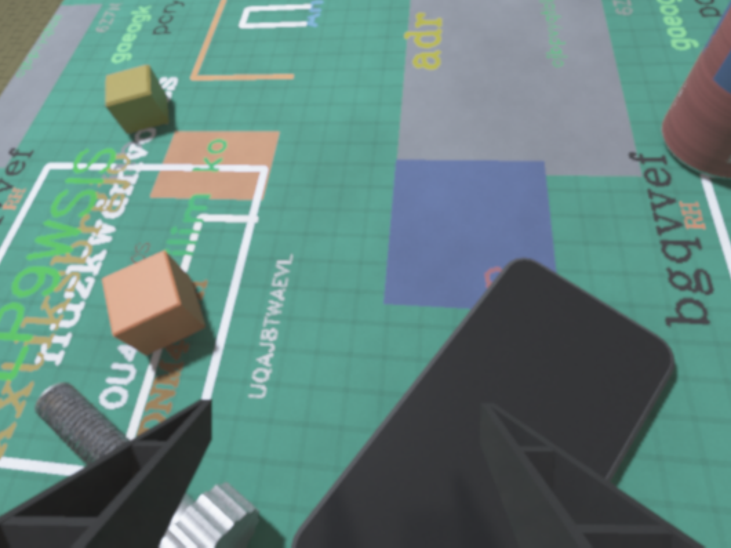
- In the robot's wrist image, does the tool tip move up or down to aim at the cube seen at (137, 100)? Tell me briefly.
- Up, in its own frame.
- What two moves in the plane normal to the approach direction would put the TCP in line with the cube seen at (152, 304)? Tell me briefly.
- Just 0.085 m to the left and 0.004 m up.
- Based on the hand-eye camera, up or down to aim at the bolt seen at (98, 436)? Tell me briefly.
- Looks like down.
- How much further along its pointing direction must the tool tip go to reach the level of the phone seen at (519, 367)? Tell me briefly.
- 0.082 m.
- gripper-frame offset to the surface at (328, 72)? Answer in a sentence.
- That's 0.017 m to the left, 0.125 m up and 0.209 m forward.
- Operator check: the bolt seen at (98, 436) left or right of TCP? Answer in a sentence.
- Pretty sure it's left.
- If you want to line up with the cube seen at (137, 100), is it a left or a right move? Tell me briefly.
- Left, as far as I can tell.
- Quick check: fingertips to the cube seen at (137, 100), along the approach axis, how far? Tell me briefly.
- 0.179 m in the pointing direction.
